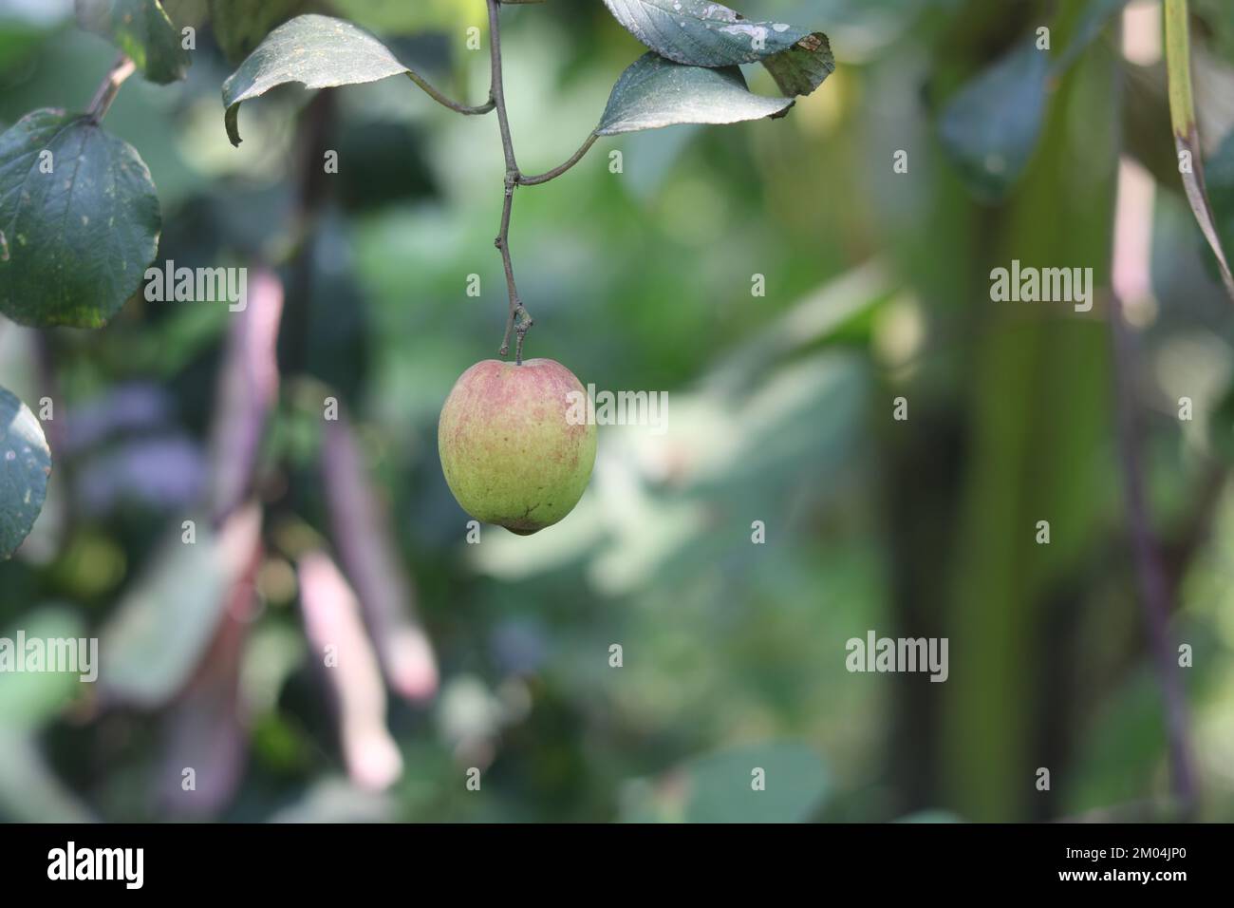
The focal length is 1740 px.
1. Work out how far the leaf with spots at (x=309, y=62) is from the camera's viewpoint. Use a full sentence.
The camera sees the leaf with spots at (x=309, y=62) at a depth of 35.1 cm.
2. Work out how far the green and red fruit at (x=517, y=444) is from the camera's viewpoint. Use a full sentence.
The camera sees the green and red fruit at (x=517, y=444) at a depth of 36.0 cm.
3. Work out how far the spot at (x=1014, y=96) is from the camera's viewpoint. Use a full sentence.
The camera sees the spot at (x=1014, y=96) at a depth of 48.0 cm.
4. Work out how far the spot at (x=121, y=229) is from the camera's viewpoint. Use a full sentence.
The camera sees the spot at (x=121, y=229) at a depth of 37.5 cm.
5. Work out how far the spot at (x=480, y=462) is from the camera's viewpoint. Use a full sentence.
The camera sees the spot at (x=480, y=462) at a depth of 36.2 cm.
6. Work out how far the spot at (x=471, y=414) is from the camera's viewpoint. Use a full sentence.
The camera sees the spot at (x=471, y=414) at a depth of 36.5 cm.
